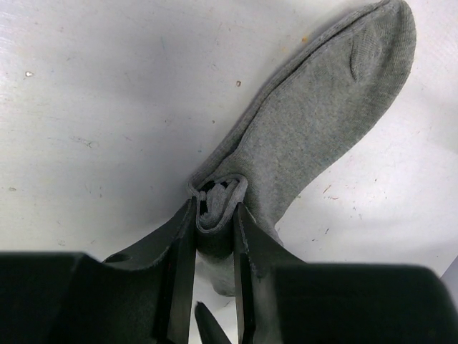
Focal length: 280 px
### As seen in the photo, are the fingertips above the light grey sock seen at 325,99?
No.

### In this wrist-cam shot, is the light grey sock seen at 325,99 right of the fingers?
Yes.

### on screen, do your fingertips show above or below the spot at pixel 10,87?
Below.

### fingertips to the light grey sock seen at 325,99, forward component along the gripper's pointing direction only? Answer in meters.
About 0.063m.

